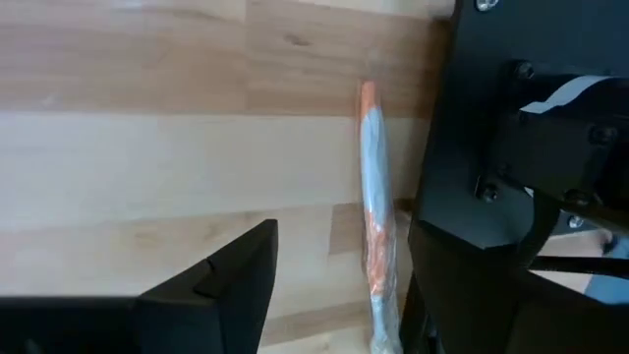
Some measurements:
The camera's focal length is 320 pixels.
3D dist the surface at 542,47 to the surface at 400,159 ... 3 in
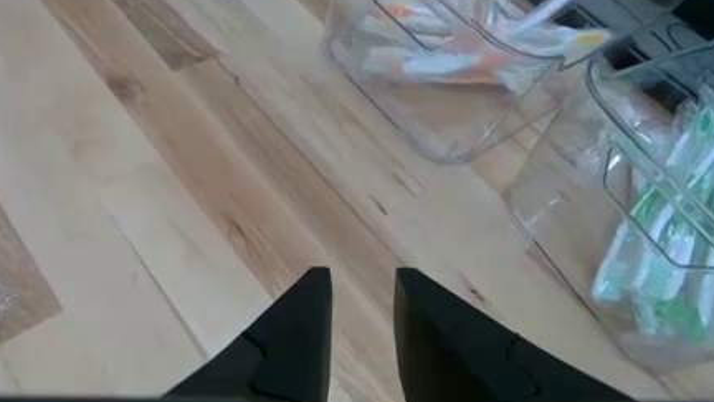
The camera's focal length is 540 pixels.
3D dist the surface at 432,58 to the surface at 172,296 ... 10 in
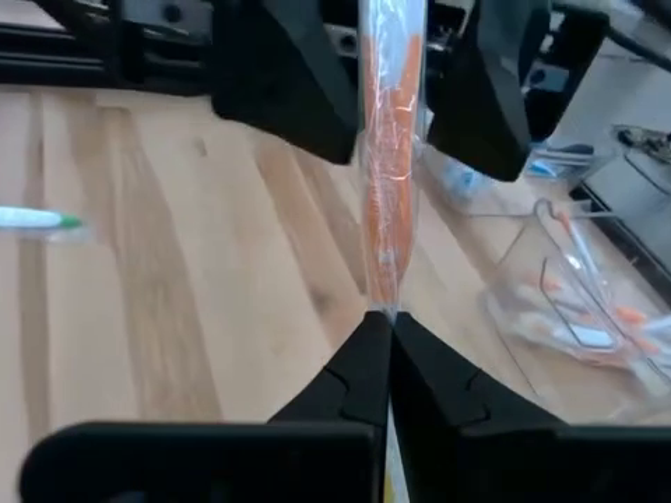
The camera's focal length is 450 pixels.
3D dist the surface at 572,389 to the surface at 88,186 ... 17 in
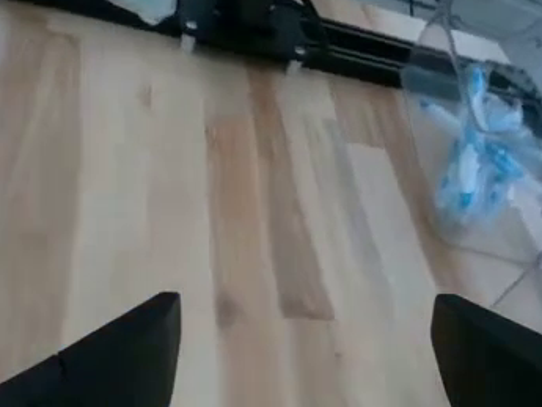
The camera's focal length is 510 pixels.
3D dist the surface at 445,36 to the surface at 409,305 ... 12 in
